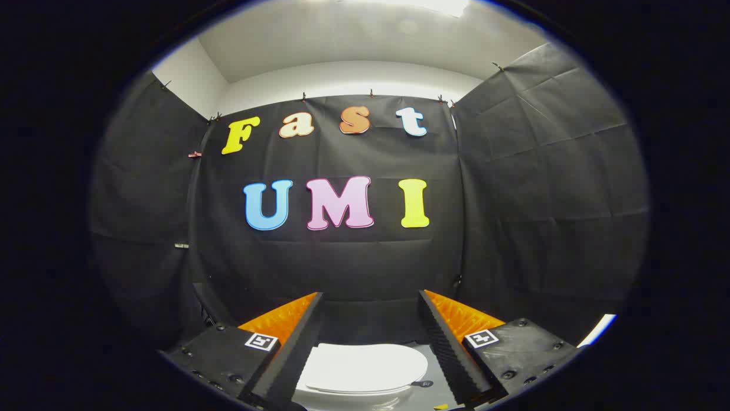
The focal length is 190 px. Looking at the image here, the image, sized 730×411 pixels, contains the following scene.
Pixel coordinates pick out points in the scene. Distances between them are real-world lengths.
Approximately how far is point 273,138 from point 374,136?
2.226 ft

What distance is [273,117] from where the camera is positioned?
46.97 inches

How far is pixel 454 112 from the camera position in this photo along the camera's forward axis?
129.1 cm

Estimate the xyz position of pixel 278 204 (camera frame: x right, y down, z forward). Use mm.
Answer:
(-479, -12, 999)

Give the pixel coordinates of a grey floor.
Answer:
[429,397]

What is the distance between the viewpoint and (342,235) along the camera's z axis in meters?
0.97

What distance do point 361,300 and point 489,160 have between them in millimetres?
1152

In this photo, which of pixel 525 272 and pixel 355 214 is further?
pixel 355 214

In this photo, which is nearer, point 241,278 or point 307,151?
point 241,278

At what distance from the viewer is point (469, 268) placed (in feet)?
3.14

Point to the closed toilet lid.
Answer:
[365, 367]

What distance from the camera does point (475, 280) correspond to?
0.89m

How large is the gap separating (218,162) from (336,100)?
1010 millimetres

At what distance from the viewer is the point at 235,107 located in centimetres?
129.3

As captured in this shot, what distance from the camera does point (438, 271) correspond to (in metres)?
0.96

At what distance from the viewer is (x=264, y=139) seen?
1.12 meters

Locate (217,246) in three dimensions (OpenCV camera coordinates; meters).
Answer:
(-0.907, 0.266, 0.904)

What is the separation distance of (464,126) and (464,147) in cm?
20.2
